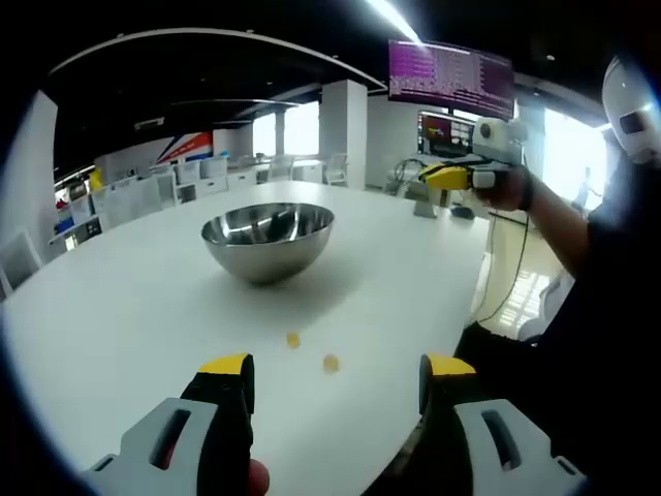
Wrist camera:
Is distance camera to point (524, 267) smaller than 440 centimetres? Yes.
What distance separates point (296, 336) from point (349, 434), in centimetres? 12.2 centimetres.
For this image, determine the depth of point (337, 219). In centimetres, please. 59.3 centimetres.
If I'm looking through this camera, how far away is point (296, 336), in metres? 0.224 metres.
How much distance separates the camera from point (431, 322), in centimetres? 24.1 centimetres.
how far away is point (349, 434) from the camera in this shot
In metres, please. 0.125 metres.
